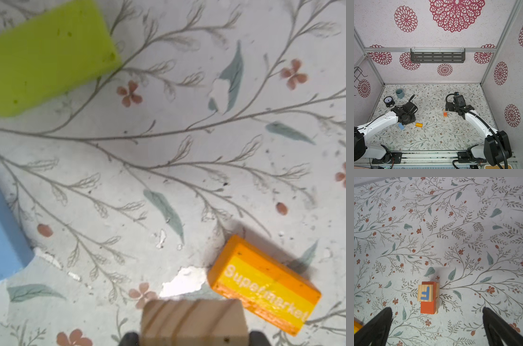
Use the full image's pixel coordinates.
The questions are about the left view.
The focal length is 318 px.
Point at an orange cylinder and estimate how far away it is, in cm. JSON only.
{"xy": [264, 284], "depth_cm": 17.1}
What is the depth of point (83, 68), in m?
0.14
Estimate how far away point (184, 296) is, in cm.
18.2
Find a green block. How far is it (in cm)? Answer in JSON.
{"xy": [43, 53], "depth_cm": 14.1}
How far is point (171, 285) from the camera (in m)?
0.18
